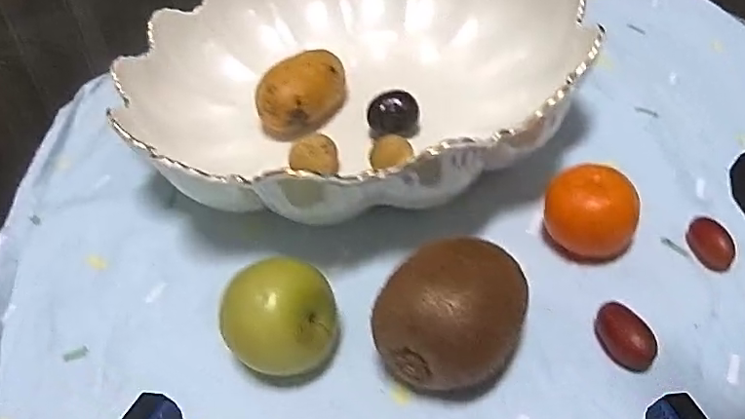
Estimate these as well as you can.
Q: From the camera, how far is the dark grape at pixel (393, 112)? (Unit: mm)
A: approximately 325 millimeters
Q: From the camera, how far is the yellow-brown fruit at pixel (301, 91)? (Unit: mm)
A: approximately 329 millimeters
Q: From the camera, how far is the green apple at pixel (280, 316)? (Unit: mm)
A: approximately 220 millimeters
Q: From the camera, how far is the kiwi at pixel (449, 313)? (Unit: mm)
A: approximately 207 millimeters
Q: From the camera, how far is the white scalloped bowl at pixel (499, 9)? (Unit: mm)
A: approximately 384 millimeters
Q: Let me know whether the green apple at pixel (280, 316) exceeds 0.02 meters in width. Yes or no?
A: yes
